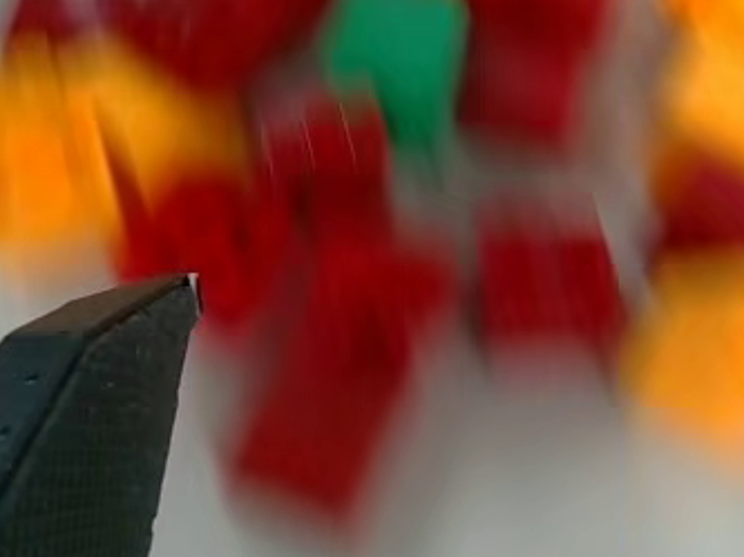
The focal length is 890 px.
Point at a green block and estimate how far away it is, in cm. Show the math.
Pixel: (394, 36)
Edge pixels: (320, 42), (461, 66)
Apparent span = √((461 - 320)² + (66 - 42)²) = 143 px
True span ≈ 3.5 cm
Depth = focal length · true span / apparent span = 890 · 3.5 / 143 = 21.8 cm
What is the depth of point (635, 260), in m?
0.214
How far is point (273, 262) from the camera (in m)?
0.188
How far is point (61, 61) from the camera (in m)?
0.206
